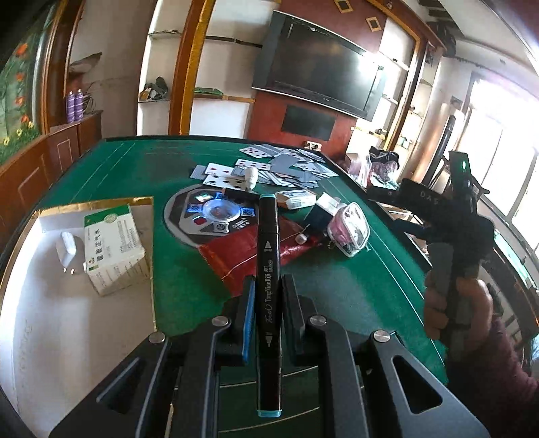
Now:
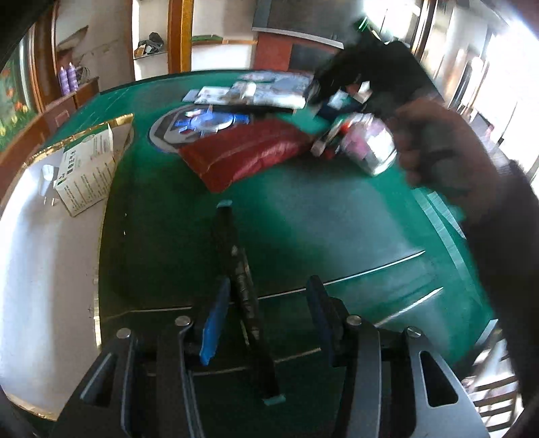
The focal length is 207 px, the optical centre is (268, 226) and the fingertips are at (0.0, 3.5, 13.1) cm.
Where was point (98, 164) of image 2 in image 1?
[130, 258]
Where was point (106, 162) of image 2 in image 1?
[138, 258]
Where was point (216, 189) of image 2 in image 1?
[236, 292]
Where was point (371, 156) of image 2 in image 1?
[351, 242]
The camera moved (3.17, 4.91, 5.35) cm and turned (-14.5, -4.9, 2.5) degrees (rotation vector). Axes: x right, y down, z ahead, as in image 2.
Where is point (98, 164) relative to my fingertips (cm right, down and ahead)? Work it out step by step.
In image 1: (130, 258)
Lens distortion: too large to triangulate
Estimated depth ≈ 13.7 cm
Right of the camera ≈ -15.8 cm
Down from the camera ≈ -5.8 cm
Offset = (right, down, depth) − fingertips = (-15.8, -5.8, 13.7) − (0.0, 3.5, 13.1) = (-15.8, -9.3, 0.6) cm
Would closing now pinch that exact spot? no
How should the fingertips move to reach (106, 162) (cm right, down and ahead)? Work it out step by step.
In image 1: (138, 258)
Lens distortion: too large to triangulate
Estimated depth ≈ 14.2 cm
Right of the camera ≈ -15.1 cm
Down from the camera ≈ -6.0 cm
Offset = (right, down, depth) − fingertips = (-15.1, -6.0, 14.2) − (0.0, 3.5, 13.1) = (-15.1, -9.5, 1.1) cm
Would closing now pinch that exact spot? no
